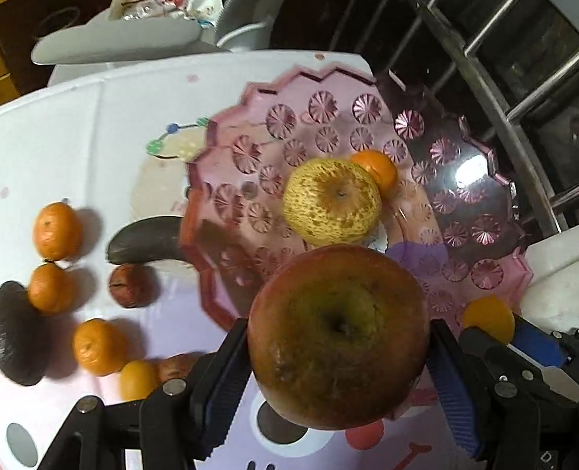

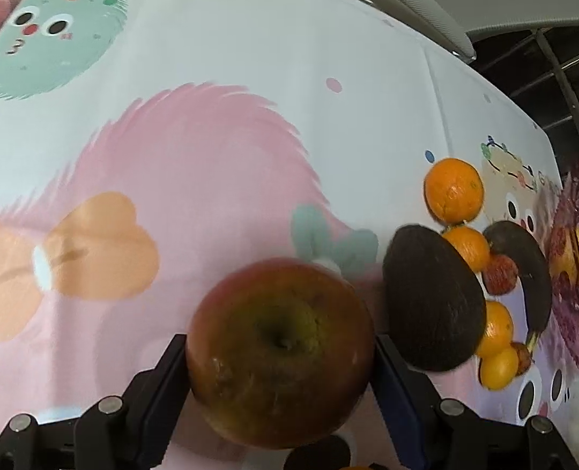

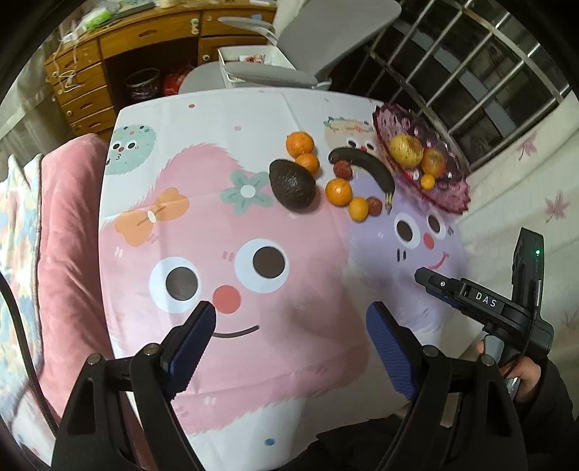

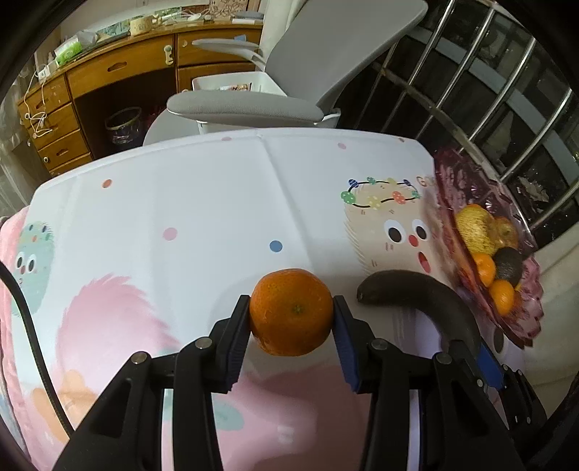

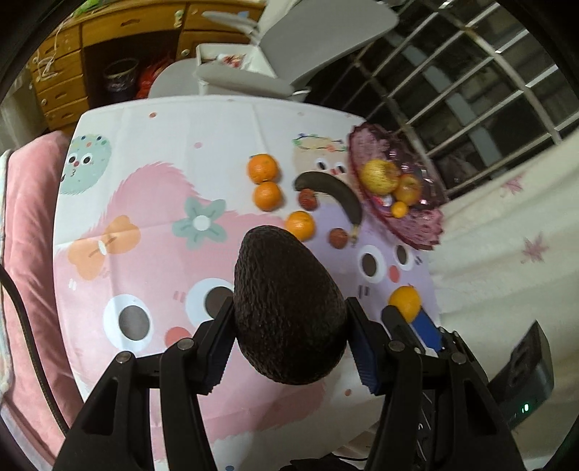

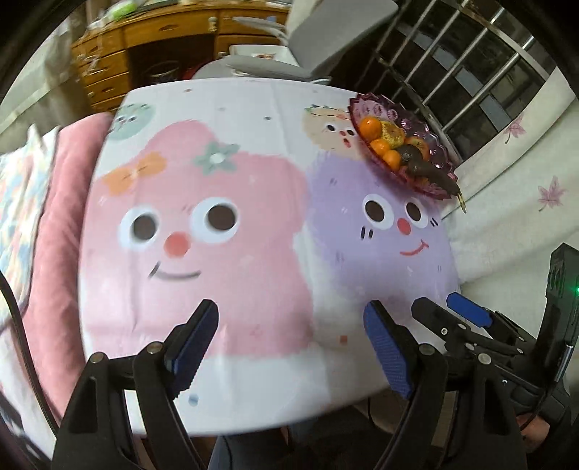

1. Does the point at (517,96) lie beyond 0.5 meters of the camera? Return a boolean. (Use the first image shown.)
false
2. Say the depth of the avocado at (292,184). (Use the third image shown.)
Roughly 0.265 meters from the viewpoint.
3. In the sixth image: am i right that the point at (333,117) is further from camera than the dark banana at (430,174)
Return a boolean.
true
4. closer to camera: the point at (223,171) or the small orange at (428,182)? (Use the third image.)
The point at (223,171), by the look of it.
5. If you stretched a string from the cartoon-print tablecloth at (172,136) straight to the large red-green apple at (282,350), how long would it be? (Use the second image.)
0.120 meters or so.
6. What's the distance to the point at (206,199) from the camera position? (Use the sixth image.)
Roughly 0.291 meters from the viewpoint.
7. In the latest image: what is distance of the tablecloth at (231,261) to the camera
I'd estimate 0.274 meters.
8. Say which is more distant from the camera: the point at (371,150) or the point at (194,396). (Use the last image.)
The point at (371,150), it's more distant.
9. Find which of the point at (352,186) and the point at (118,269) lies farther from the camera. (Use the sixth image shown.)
That would be the point at (352,186).
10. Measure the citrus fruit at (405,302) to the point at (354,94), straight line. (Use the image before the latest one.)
I'd say 0.773 meters.
